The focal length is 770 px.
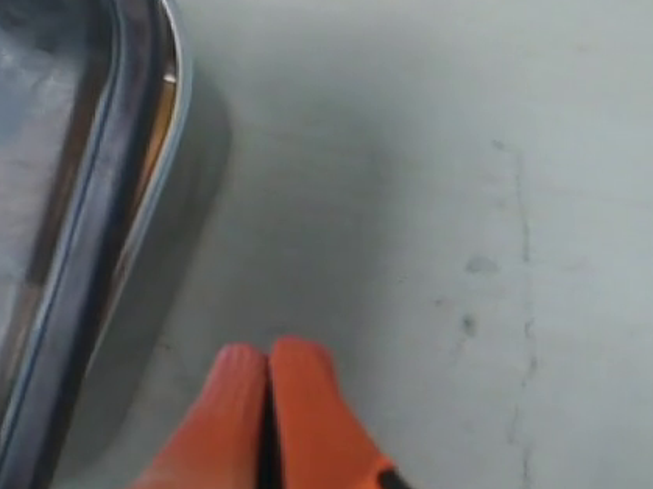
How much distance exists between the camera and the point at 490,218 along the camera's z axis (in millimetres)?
203

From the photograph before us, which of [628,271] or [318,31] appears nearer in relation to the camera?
[628,271]

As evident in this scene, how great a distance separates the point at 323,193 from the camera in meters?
0.213

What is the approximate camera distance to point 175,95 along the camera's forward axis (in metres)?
0.158

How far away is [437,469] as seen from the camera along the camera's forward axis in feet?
0.652

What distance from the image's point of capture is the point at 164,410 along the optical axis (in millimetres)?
216

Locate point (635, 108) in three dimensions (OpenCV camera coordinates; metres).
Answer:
(0.077, -0.035, 0.198)

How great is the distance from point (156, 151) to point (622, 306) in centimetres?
11.8

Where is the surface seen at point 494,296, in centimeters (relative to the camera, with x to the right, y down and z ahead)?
(4.3, 1.3, 20.0)

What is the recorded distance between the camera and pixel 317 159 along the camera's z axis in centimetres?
21.5

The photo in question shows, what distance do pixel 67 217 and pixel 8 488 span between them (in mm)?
51

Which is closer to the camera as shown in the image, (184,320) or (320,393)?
(320,393)

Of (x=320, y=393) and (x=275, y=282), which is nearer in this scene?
(x=320, y=393)

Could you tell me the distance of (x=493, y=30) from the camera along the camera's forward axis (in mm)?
208

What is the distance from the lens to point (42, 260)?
0.146 m

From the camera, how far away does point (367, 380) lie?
205 mm

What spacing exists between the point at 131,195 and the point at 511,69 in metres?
0.111

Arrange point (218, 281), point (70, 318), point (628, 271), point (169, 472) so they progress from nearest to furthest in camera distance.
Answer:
point (169, 472) < point (70, 318) < point (628, 271) < point (218, 281)

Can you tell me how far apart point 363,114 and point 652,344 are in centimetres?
9.2

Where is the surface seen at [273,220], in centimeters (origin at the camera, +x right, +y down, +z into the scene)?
(-1.5, -0.7, 21.6)

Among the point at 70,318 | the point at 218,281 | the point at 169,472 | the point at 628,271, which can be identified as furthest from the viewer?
the point at 218,281

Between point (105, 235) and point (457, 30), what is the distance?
4.59 inches

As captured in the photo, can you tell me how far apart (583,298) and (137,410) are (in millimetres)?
123
